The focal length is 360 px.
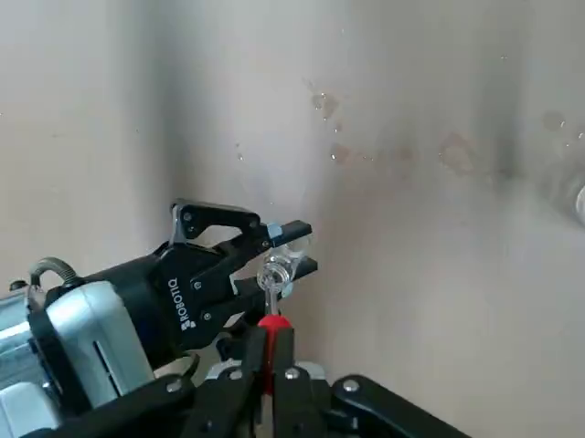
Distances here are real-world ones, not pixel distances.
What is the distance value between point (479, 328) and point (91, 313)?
36.7 cm

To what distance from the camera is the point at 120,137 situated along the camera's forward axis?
0.52 metres

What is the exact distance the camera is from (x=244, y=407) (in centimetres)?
10.1

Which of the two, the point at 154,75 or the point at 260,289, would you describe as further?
the point at 154,75

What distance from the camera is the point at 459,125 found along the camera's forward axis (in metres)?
0.34

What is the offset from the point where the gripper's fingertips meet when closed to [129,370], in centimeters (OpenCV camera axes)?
(-6.4, 1.2, 0.0)

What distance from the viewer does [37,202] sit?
2.091 ft

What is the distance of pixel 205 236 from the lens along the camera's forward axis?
44.5 centimetres

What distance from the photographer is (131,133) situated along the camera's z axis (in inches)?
20.08

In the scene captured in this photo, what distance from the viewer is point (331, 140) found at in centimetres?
39.1

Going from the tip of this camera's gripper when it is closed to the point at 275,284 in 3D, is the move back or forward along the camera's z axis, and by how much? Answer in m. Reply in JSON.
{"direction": "forward", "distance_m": 0.046}

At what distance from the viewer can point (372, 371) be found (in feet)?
1.43

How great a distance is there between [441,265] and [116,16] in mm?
522

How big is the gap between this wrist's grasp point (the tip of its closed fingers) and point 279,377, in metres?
0.05

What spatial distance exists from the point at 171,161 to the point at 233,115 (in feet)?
0.40

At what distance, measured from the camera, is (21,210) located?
0.66 m

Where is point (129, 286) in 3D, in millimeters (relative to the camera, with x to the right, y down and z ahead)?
(-105, 42, 224)

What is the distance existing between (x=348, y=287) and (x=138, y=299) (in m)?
0.26

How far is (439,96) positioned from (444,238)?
0.466 feet

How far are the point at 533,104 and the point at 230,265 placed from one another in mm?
295

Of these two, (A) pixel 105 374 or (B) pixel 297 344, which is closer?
(A) pixel 105 374

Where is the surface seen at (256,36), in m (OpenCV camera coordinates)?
(-0.042, -0.209, 0.400)

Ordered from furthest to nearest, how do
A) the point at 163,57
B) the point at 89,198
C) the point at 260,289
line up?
the point at 89,198 > the point at 163,57 > the point at 260,289

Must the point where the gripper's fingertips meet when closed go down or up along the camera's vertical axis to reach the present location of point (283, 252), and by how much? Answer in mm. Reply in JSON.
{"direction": "up", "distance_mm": 33}

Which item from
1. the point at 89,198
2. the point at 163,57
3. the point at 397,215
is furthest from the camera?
the point at 89,198

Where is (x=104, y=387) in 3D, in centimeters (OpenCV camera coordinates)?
(-8.1, 7.2, 15.1)
